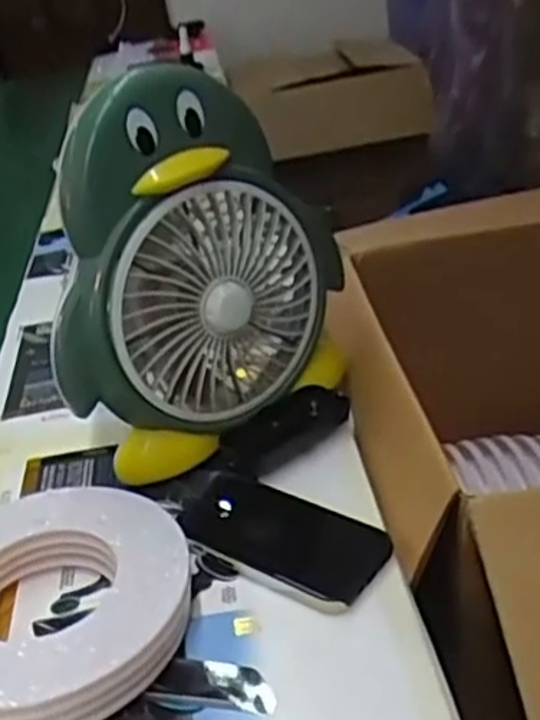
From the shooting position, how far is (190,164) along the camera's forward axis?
0.62m

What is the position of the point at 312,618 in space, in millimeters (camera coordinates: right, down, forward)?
(27, 165, 540)

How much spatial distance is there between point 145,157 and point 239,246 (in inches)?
5.35

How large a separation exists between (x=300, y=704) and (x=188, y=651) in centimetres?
8.3

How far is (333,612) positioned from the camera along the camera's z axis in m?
0.54

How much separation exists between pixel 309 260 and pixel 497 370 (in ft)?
1.63

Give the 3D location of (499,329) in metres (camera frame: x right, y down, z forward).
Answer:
(0.277, -0.036, 1.072)

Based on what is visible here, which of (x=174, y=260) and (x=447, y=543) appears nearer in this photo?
(x=447, y=543)

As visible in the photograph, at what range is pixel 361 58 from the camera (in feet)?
8.24

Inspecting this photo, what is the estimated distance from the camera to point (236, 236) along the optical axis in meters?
0.73

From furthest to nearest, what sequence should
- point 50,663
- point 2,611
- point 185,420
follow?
point 185,420 → point 2,611 → point 50,663

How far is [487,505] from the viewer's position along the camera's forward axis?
0.53 meters

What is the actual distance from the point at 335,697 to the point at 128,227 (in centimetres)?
35.1

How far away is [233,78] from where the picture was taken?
7.417 ft

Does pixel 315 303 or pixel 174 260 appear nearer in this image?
pixel 174 260

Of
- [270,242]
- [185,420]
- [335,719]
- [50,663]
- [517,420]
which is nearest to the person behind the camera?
[335,719]

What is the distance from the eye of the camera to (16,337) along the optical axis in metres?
0.98

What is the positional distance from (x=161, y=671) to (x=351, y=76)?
2.15m

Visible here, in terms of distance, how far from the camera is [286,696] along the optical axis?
49.1cm

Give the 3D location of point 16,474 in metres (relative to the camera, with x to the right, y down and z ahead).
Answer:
(-0.222, 0.100, 0.734)

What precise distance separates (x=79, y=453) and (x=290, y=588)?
0.26m

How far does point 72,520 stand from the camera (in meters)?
0.61

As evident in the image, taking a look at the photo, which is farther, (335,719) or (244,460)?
(244,460)
